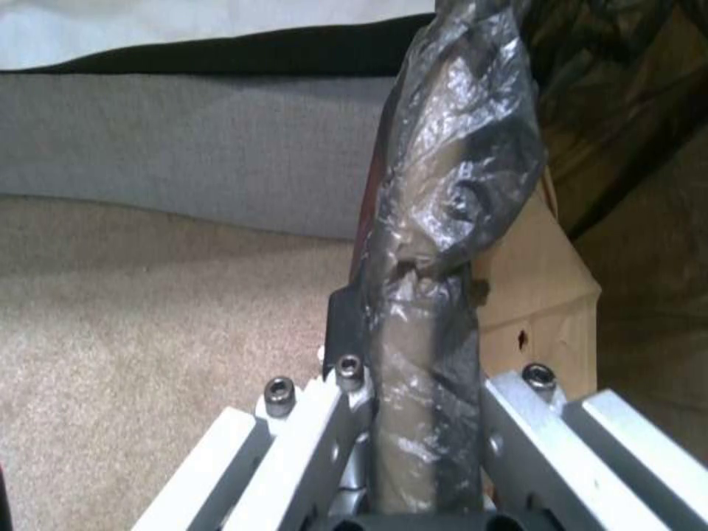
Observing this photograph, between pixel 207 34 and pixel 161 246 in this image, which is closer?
pixel 207 34

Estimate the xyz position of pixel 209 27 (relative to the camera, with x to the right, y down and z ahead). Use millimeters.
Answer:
(-119, -148, 293)

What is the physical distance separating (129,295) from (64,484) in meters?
0.175

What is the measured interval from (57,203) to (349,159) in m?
0.439

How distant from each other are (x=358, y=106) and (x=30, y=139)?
1.363ft

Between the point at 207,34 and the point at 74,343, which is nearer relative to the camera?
the point at 207,34

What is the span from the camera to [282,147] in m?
0.432

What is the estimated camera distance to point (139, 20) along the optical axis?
0.916 ft

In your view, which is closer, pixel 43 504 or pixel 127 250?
pixel 43 504

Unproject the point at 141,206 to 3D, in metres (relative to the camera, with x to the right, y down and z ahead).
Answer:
(-0.311, -0.067, 0.520)

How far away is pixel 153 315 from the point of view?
1.514 feet

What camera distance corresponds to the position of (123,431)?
1.287 ft

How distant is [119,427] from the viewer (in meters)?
0.394

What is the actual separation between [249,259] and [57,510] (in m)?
0.289

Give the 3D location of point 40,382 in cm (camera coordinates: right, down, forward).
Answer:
(-36.0, 9.8, 40.6)

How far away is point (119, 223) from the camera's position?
51.6 cm

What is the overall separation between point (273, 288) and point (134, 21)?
0.917 feet

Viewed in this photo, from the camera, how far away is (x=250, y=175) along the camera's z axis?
0.463 m

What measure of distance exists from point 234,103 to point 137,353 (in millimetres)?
255

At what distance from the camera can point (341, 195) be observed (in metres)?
0.460

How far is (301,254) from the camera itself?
0.521 m
